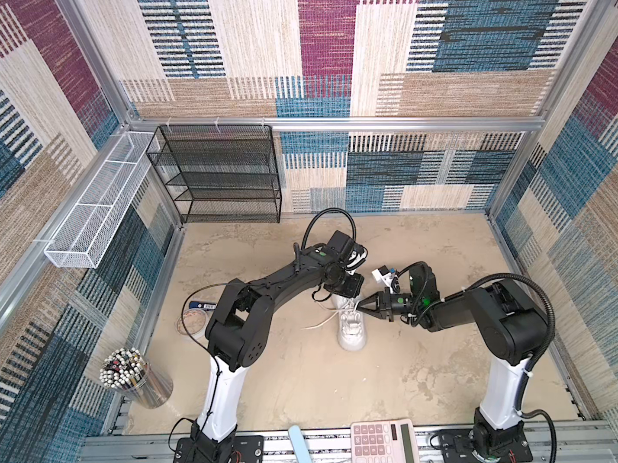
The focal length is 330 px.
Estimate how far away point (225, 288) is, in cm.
56.1
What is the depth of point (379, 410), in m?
0.806
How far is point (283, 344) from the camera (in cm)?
92.4
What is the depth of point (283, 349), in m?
0.913
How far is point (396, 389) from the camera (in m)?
0.841
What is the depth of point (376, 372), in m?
0.867
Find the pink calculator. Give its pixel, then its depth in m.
(392, 443), 0.740 m
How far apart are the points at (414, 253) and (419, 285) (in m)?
0.313
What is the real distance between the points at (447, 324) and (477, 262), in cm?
45.0
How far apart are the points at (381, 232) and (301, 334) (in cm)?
48.1
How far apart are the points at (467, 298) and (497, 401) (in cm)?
21.0
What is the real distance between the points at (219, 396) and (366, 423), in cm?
38.3
